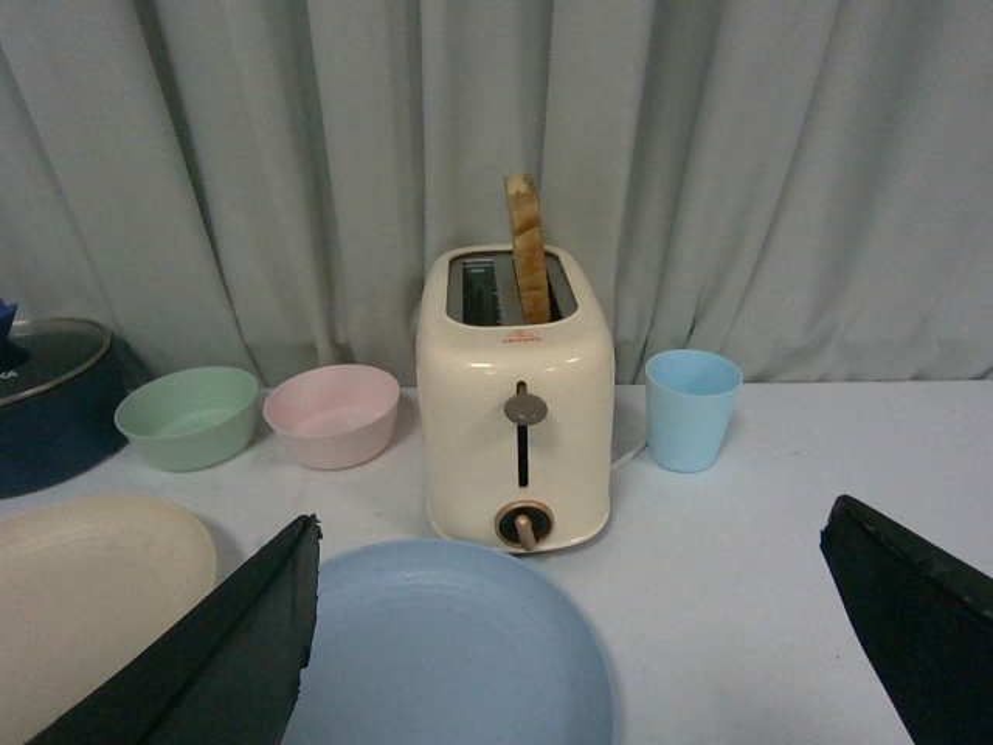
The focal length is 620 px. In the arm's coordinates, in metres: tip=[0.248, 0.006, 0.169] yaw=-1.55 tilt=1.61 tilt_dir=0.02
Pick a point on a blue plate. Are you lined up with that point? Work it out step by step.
Blue plate: at (446, 643)
Spot straight below the gripper: below the image
Gap right in the image ≈ -0.047 m
Gap up in the image ≈ 0.176 m
Image right, in the arm's axes = (cos(yaw), sin(yaw)) = (cos(-1.55), sin(-1.55)) = (0.021, -1.000)
Image up, in the arm's axes = (-sin(yaw), cos(yaw)) = (1.000, 0.021)
Move = gap right × image right + gap up × image up = -0.047 × (0.021, -1.000) + 0.176 × (1.000, 0.021) = (0.175, 0.051) m
Target = tip + move = (0.248, 0.006) + (0.175, 0.051) = (0.423, 0.057) m
Distance to move = √(0.175² + 0.051²) = 0.182 m
Lined up (within 0.02 m)? 0.182 ≥ 0.02, so no
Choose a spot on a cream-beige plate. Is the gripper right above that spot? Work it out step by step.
Cream-beige plate: at (101, 573)
Spot straight below the gripper: below the image
Gap right in the image ≈ -0.292 m
Gap up in the image ≈ 0.234 m
Image right, in the arm's axes = (cos(yaw), sin(yaw)) = (cos(-1.55), sin(-1.55)) = (0.021, -1.000)
Image up, in the arm's axes = (-sin(yaw), cos(yaw)) = (1.000, 0.021)
Move = gap right × image right + gap up × image up = -0.292 × (0.021, -1.000) + 0.234 × (1.000, 0.021) = (0.228, 0.297) m
Target = tip + move = (0.248, 0.006) + (0.228, 0.297) = (0.476, 0.303) m
Distance to move = √(0.228² + 0.297²) = 0.374 m
Lined up (within 0.02 m)? 0.374 ≥ 0.02, so no
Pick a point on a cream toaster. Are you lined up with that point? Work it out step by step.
Cream toaster: at (515, 395)
Spot straight below the gripper: below the image
Gap right in the image ≈ -0.002 m
Gap up in the image ≈ 0.232 m
Image right, in the arm's axes = (cos(yaw), sin(yaw)) = (cos(-1.55), sin(-1.55)) = (0.021, -1.000)
Image up, in the arm's axes = (-sin(yaw), cos(yaw)) = (1.000, 0.021)
Move = gap right × image right + gap up × image up = -0.002 × (0.021, -1.000) + 0.232 × (1.000, 0.021) = (0.232, 0.007) m
Target = tip + move = (0.248, 0.006) + (0.232, 0.007) = (0.480, 0.013) m
Distance to move = √(0.232² + 0.007²) = 0.232 m
Lined up (within 0.02 m)? 0.232 ≥ 0.02, so no
